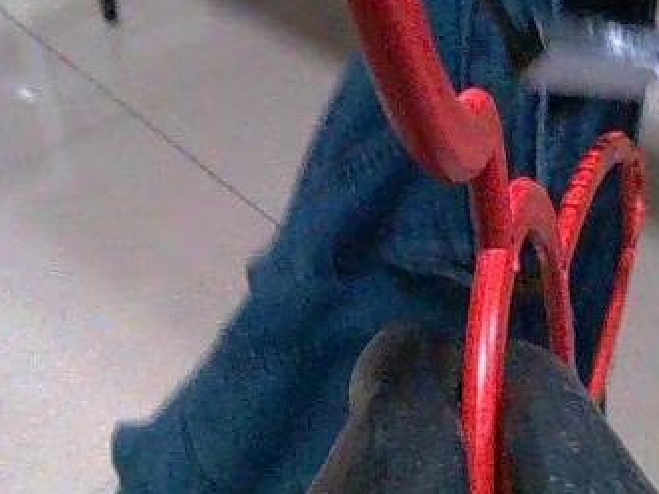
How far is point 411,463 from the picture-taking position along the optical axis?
0.066 meters

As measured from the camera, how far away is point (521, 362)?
0.257 feet

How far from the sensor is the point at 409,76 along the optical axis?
64 millimetres

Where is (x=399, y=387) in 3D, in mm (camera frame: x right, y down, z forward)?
(7, 13, 74)

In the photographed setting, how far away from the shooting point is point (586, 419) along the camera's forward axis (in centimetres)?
7.1

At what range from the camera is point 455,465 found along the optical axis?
0.067m

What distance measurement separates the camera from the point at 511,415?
0.073m

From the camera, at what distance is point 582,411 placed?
72mm

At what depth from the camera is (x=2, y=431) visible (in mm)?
954

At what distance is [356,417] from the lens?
74 mm
